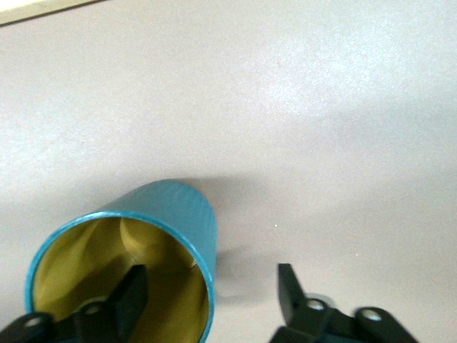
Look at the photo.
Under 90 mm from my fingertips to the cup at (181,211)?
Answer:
Yes
